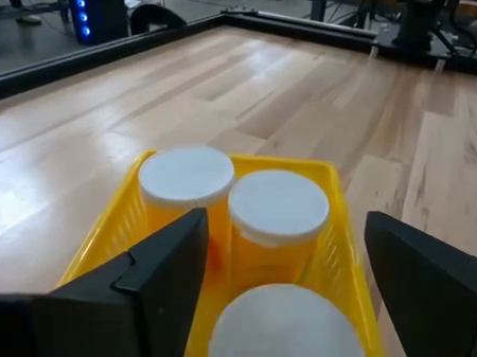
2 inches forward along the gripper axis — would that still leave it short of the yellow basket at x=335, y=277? No.
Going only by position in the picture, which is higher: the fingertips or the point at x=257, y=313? In the picture, the fingertips appear higher than the point at x=257, y=313.
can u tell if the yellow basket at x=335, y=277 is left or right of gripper My answer: right.
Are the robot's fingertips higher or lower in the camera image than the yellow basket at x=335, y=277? The robot's fingertips are higher in the camera image.
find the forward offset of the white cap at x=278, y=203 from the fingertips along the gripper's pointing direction About 4.4 centimetres.
